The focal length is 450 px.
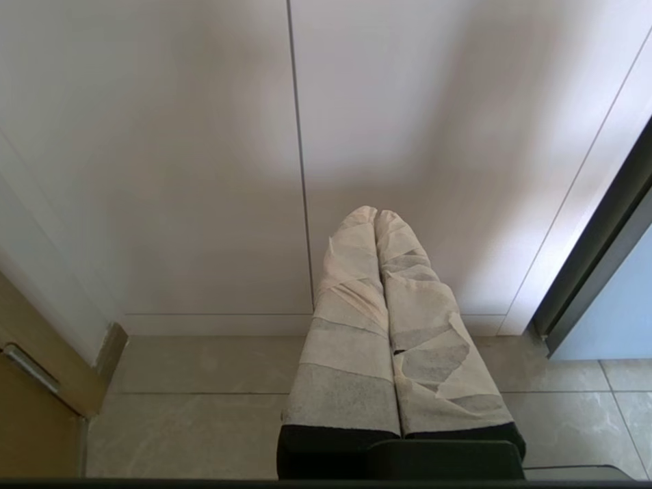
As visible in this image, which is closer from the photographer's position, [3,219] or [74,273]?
[3,219]

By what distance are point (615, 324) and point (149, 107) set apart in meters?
1.00

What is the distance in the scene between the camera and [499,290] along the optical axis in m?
1.03

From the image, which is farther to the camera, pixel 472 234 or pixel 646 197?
pixel 472 234

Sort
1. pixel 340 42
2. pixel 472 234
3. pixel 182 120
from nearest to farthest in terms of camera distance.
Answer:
pixel 340 42 < pixel 182 120 < pixel 472 234

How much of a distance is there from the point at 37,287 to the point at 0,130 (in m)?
0.28

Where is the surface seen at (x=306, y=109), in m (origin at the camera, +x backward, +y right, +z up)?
(-0.674, -0.031, 0.199)

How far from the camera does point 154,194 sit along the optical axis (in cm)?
79.2

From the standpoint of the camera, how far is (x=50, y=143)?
702 millimetres

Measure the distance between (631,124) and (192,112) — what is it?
2.190ft

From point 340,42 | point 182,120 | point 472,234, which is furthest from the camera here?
point 472,234

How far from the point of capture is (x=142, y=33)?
0.58m

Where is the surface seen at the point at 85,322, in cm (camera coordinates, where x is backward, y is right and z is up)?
(-97.1, -51.1, -16.4)

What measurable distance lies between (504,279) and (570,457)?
417mm

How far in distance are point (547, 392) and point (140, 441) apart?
3.118 feet

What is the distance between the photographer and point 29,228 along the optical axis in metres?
0.80

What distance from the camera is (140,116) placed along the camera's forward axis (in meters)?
0.67

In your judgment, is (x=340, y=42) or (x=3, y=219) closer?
(x=340, y=42)

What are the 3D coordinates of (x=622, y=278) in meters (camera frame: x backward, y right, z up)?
(-0.850, 0.553, -0.062)

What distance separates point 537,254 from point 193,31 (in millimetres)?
750

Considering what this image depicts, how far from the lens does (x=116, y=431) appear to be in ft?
3.41

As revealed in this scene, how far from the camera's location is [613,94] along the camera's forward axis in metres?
0.66

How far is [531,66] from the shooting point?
2.055ft
